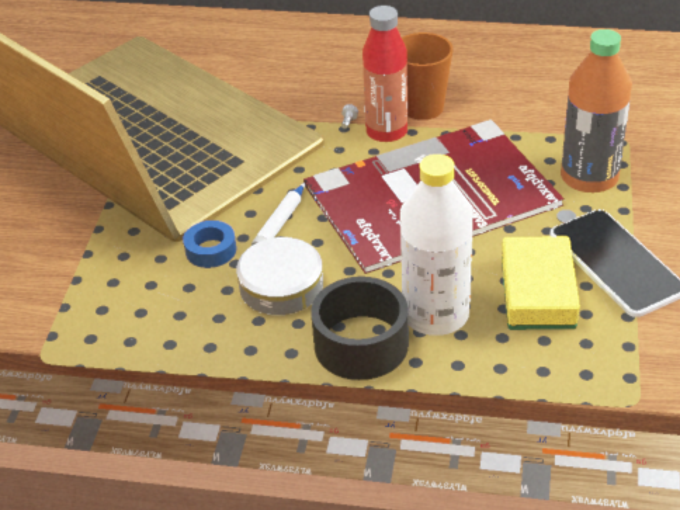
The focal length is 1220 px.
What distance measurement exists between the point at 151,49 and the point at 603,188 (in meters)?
0.605

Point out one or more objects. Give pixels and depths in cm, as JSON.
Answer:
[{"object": "can", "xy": [280, 276], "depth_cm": 120.1}, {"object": "phone", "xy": [620, 263], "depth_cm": 123.0}, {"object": "bottle", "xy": [385, 77], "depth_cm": 135.0}]

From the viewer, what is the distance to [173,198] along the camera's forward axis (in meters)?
1.332

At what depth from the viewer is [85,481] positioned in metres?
0.800

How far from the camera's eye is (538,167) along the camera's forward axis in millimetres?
1362

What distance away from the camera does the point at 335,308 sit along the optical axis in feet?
3.880

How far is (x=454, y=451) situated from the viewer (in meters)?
2.049

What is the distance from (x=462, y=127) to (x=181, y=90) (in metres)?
0.344

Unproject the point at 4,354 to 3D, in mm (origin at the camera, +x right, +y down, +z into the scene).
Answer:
(-327, 98, 1197)

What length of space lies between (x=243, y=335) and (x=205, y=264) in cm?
10.8

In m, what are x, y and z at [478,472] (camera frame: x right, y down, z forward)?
(0.230, 0.361, 2.014)

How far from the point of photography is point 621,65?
1.245 m

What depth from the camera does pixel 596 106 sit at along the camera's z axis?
1249 millimetres

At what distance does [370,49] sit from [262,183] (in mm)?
189

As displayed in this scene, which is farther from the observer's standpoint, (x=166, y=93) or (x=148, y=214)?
(x=166, y=93)

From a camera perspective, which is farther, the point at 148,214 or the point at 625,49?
the point at 625,49

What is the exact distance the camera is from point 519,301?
1165 millimetres
